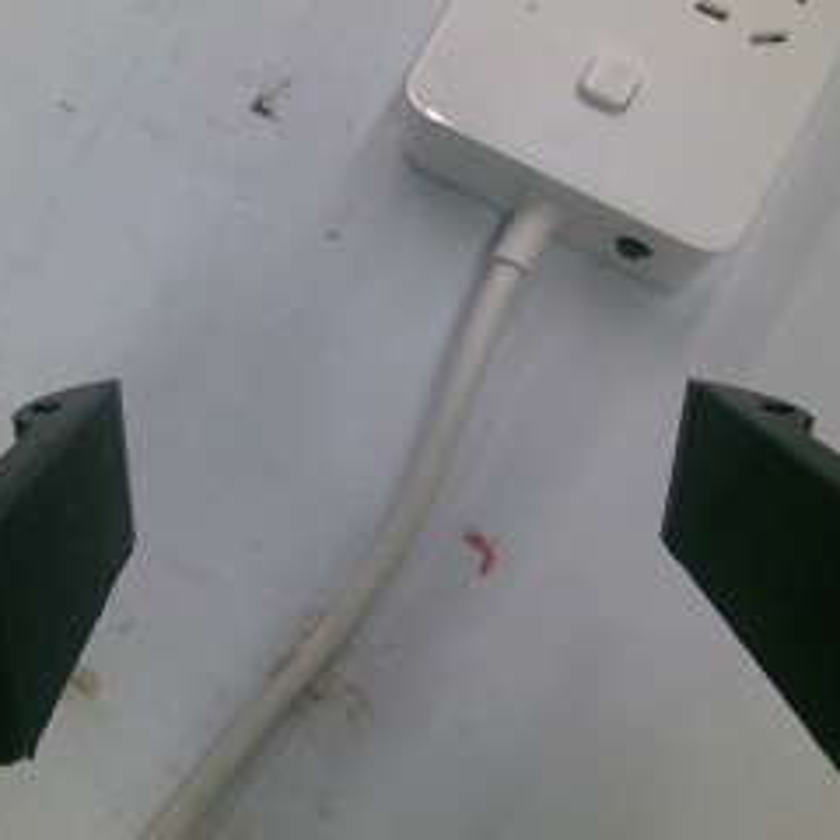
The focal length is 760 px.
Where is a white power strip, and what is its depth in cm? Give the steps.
Location: (617, 110)
Edge pixels: (411, 143), (792, 143)
Span in pixels = 792 - 411 = 381 px
Real span ≈ 8.7 cm
Distance from the camera = focal length * real span / span in pixels = 760 * 8.7 / 381 = 17.4 cm
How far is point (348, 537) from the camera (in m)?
0.195
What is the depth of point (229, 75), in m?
0.216
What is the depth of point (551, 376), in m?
0.196
